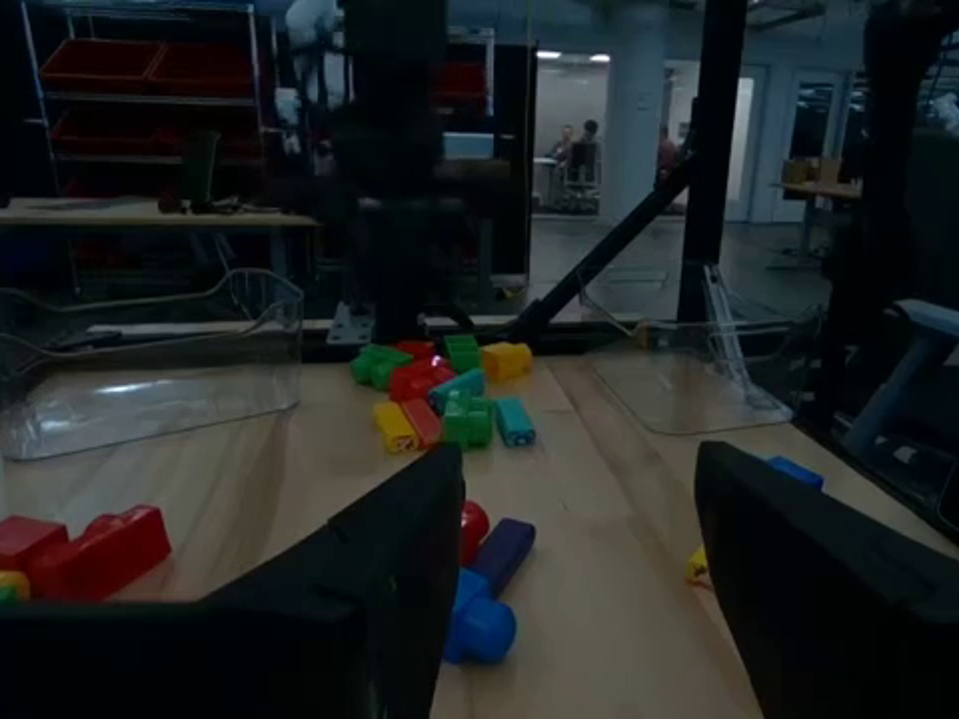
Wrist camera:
Input: Based on the hand-eye camera, up or down to aim at the red block at <92, 566>?
Output: down
Input: Which way must you shift to be aligned with the red block at <92, 566>: left or right?
Output: left
Input: how far is the red block at <92, 566> in front of gripper along the direction its pointing
I need it in cm. Leave out the unit.
Output: 19.2
